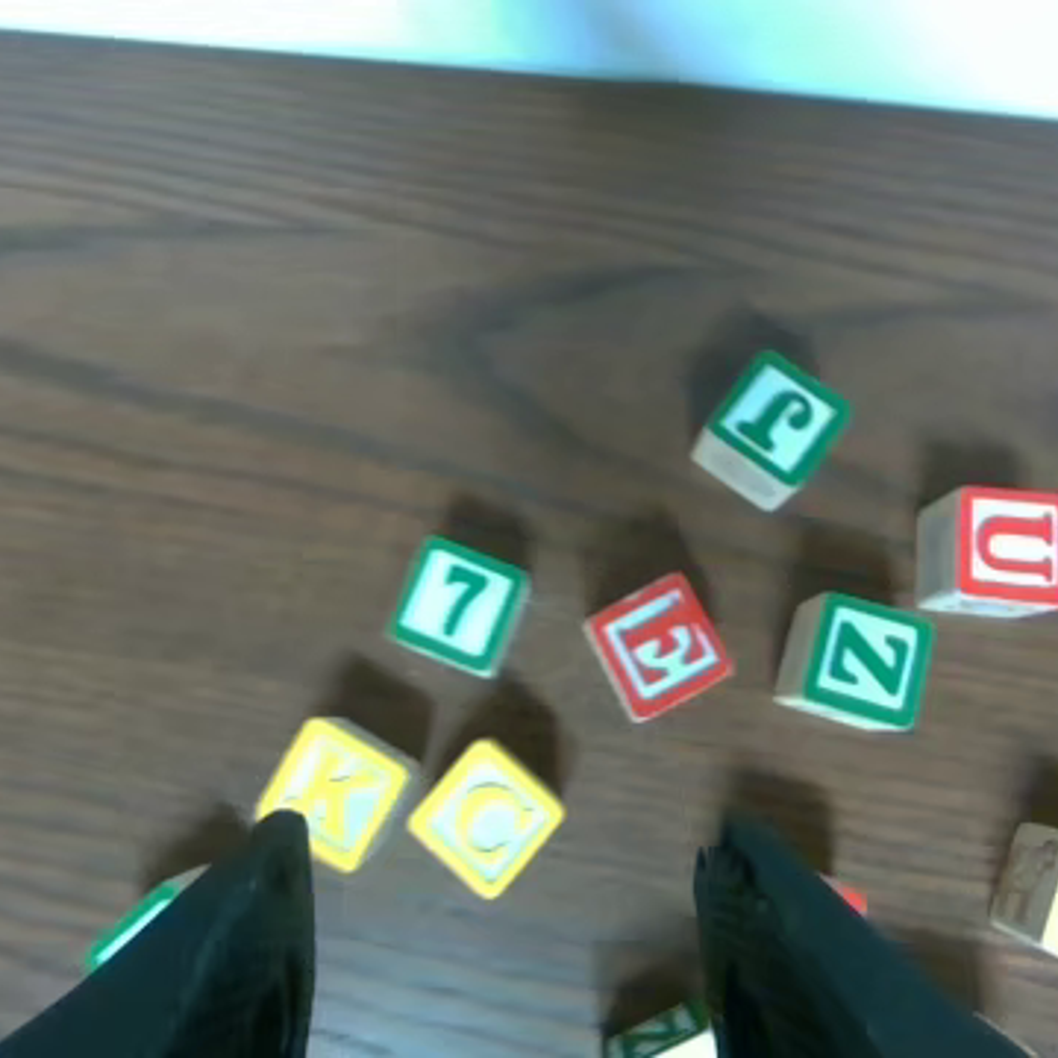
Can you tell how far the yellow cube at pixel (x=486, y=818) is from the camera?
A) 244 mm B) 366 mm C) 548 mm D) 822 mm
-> A
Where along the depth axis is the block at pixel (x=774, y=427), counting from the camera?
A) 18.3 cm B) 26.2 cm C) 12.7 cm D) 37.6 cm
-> B
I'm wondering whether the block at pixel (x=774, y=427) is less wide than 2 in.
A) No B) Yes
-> B
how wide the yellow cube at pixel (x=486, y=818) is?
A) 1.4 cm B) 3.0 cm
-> B
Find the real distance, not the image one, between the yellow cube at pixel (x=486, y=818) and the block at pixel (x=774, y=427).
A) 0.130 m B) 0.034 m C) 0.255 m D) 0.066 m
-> A
